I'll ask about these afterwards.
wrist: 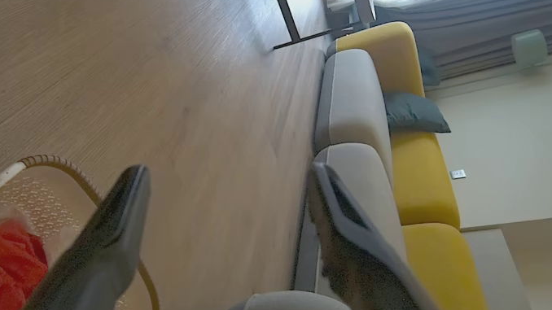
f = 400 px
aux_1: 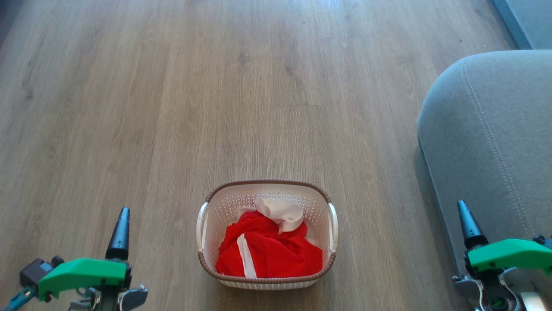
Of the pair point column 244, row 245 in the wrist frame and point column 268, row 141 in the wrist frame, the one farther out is point column 268, row 141 in the wrist frame.
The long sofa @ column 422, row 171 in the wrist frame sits 249 cm from the camera.
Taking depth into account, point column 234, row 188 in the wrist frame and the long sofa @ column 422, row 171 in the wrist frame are 166 cm apart.
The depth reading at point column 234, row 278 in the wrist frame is 107 cm.
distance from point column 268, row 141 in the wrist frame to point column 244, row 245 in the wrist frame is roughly 48 cm
